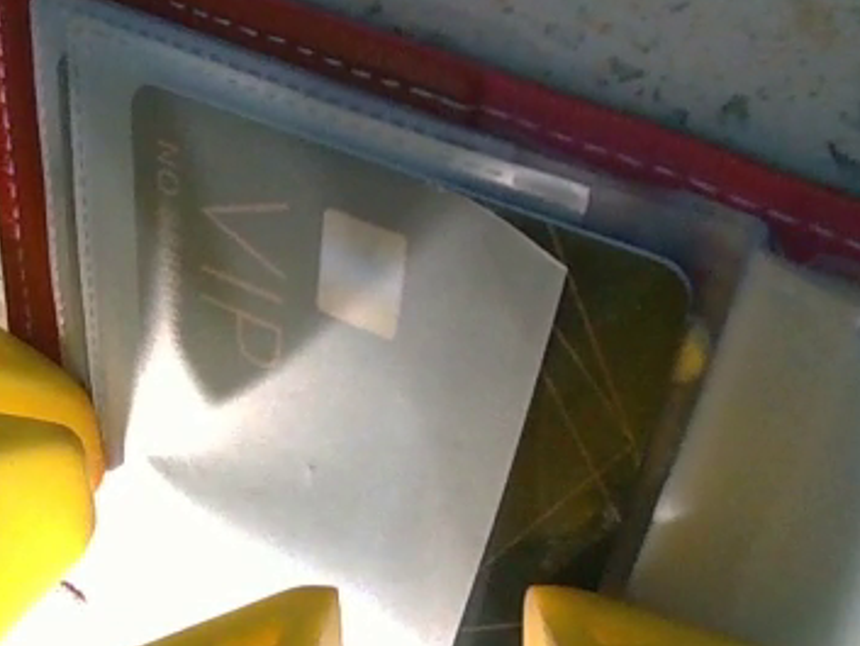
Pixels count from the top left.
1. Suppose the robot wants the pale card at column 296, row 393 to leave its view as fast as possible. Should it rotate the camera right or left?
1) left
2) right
2)
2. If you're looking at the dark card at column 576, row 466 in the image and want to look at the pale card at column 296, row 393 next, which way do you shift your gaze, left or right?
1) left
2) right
1)
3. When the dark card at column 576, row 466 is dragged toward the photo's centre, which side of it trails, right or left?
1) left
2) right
2)
